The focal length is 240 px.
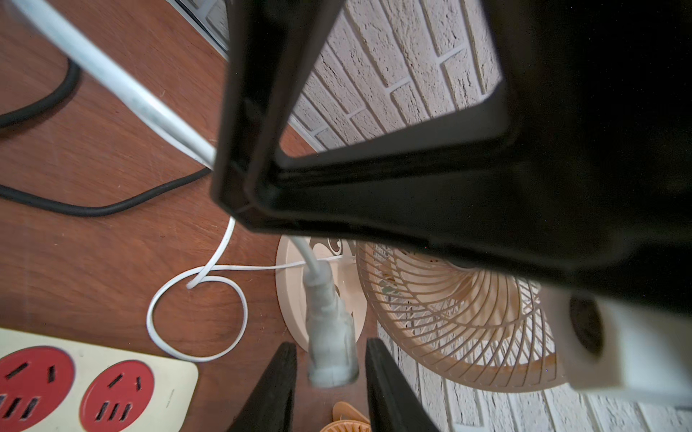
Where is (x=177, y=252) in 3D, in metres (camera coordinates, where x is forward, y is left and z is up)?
(0.223, 0.144, -0.035)

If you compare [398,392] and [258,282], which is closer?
[398,392]

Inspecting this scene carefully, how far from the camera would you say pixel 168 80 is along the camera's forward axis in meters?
0.26

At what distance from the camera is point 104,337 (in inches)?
6.79

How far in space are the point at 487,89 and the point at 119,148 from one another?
516 mm

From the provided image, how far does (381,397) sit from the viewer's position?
2.74 inches

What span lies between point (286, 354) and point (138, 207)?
20.2cm

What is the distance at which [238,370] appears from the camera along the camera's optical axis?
0.24 m

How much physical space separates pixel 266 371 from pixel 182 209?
8.29 inches

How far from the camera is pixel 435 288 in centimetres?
24.6

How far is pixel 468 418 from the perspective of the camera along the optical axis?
38.5 centimetres

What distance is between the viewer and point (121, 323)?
0.594ft

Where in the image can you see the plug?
[329, 337]

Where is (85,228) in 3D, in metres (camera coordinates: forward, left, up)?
(0.178, 0.183, -0.011)

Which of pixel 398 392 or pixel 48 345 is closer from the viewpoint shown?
pixel 398 392

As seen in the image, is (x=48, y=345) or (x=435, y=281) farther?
(x=435, y=281)

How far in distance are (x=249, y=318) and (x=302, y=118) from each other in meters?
0.37

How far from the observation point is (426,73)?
41.2cm
